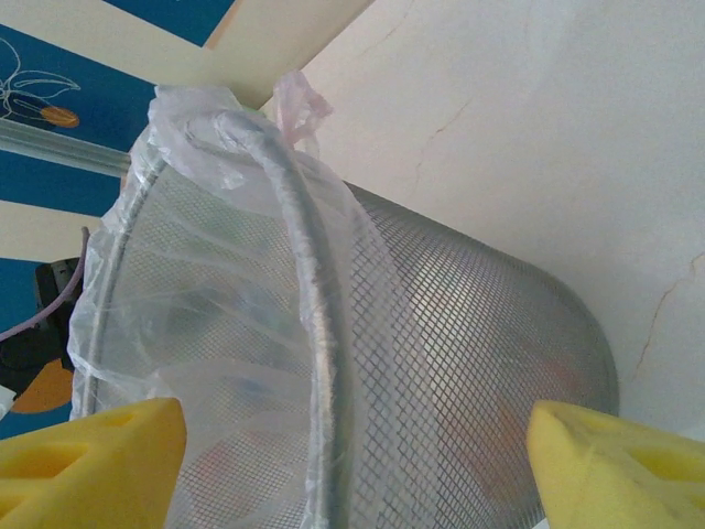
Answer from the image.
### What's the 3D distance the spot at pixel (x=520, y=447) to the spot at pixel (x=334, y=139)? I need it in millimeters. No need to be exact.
roughly 486 millimeters

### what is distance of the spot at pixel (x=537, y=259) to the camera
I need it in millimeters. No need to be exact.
roughly 354 millimeters

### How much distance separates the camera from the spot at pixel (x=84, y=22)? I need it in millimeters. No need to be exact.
roughly 601 millimeters

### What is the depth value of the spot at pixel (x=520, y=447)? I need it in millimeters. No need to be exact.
roughly 175 millimeters

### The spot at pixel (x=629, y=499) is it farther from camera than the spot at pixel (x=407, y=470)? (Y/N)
N

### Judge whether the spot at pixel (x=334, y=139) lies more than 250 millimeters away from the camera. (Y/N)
Y

